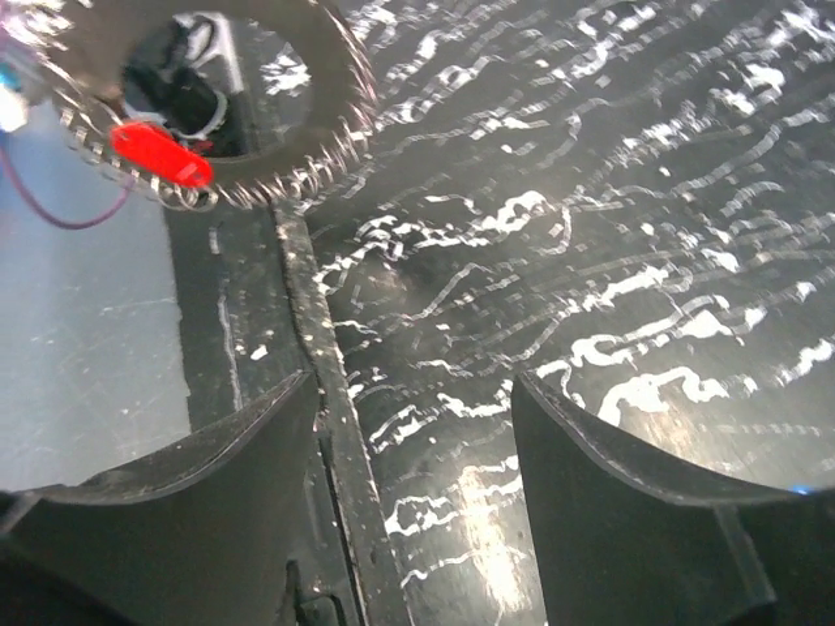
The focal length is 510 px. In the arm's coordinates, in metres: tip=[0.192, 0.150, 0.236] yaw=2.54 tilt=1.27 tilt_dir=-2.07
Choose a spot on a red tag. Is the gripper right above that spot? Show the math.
Red tag: pixel (140, 142)
Spot straight below the gripper: (525, 465)
Offset right in the image ~ -0.120 m
Offset up in the image ~ 0.113 m
Image right, in the arm's axes = (cos(yaw), sin(yaw)) = (cos(2.54), sin(2.54)) = (-0.824, 0.566)
Image up, in the arm's axes = (-sin(yaw), cos(yaw)) = (-0.566, -0.824)
Move = offset right * image right + offset up * image up = -0.120 * (-0.824, 0.566) + 0.113 * (-0.566, -0.824) = (0.035, -0.161) m
New position = tip + move = (0.192, 0.150) + (0.035, -0.161) = (0.227, -0.011) m
Length of the move = sqrt(0.035**2 + (-0.161)**2) = 0.165 m
Lined up (within 0.02 m)? 0.165 >= 0.02, so no
